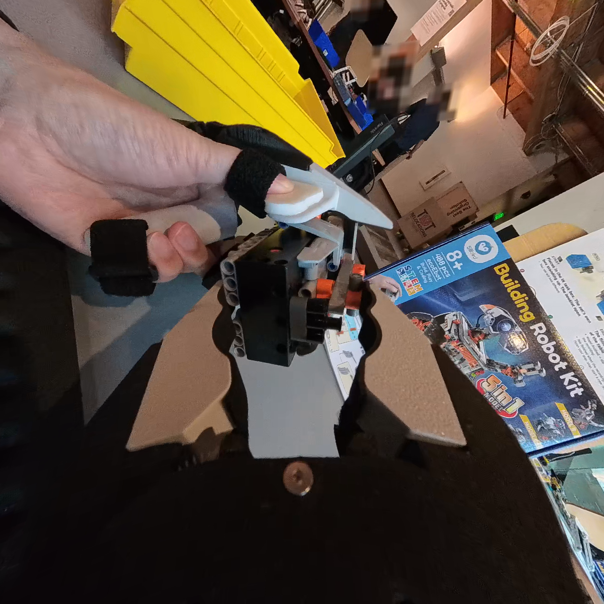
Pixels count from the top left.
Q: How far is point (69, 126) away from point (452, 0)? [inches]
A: 157.7 inches
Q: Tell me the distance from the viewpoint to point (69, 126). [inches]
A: 3.9 inches
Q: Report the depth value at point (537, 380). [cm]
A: 35.0 centimeters
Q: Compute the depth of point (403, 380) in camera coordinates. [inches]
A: 3.0 inches
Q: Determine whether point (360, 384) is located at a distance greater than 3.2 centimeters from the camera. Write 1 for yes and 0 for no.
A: 1
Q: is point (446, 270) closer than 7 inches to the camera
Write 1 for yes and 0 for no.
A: 0
